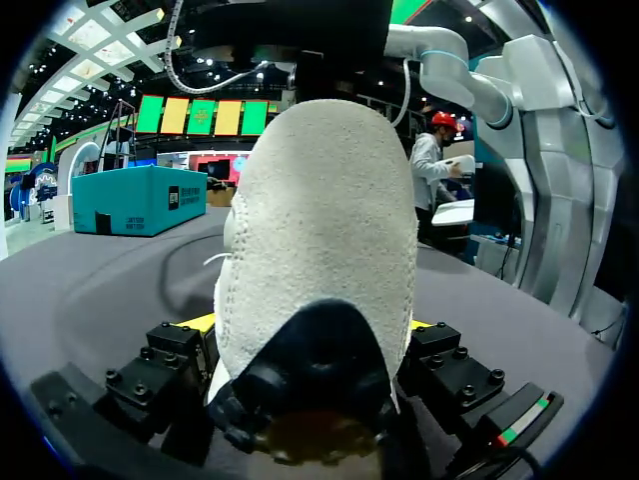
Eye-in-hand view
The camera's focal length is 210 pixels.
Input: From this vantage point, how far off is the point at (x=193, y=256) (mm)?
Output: 269 millimeters
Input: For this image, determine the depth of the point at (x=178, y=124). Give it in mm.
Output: 4044 millimeters
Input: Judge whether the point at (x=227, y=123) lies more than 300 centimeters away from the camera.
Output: Yes
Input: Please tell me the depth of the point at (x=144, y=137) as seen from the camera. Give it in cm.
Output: 381.8 centimeters
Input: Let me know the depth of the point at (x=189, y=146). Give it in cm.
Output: 439.1 centimeters
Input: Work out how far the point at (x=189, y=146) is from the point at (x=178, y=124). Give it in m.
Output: 0.728 meters
